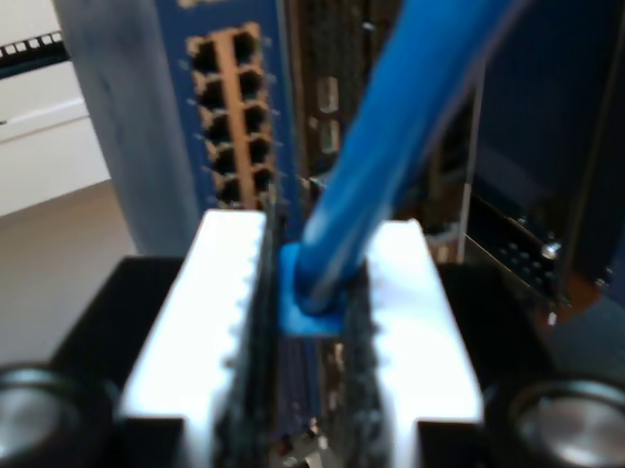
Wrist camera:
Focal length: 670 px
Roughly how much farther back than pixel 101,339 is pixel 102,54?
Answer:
Estimated 26.0 cm.
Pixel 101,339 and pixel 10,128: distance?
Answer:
About 334.7 cm, straight-line.
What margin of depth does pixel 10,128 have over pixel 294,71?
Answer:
Something like 285.2 cm.
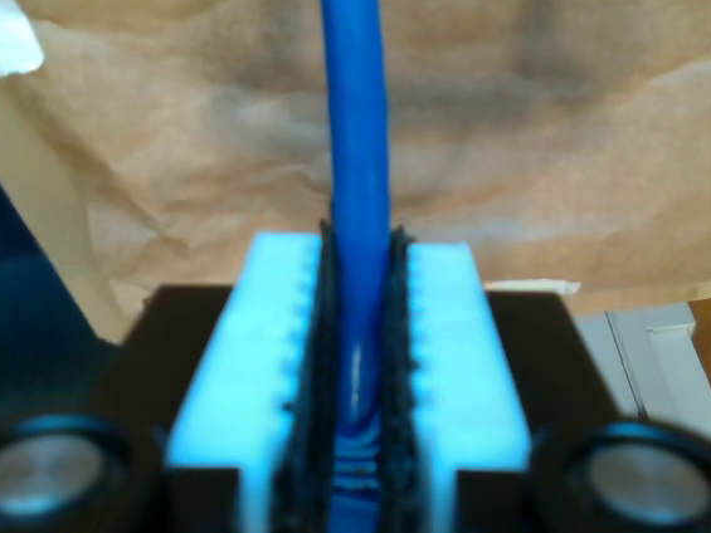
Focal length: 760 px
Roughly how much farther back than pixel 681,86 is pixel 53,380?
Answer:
Estimated 65.1 cm.
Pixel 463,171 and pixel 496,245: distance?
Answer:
About 5.3 cm, straight-line.
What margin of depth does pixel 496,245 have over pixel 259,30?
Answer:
Something like 7.7 cm.
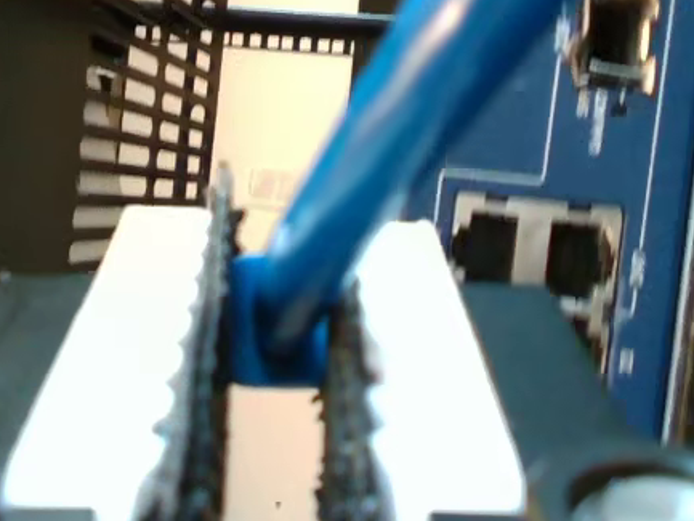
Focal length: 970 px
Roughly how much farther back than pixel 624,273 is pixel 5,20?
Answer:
Estimated 18.6 cm.
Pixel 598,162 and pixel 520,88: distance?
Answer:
About 1.8 cm, straight-line.
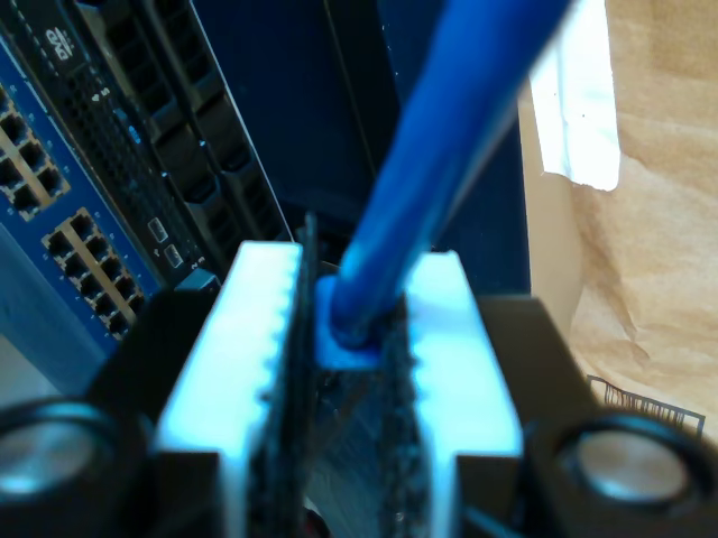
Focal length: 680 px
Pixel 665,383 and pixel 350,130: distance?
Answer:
About 27.8 cm, straight-line.
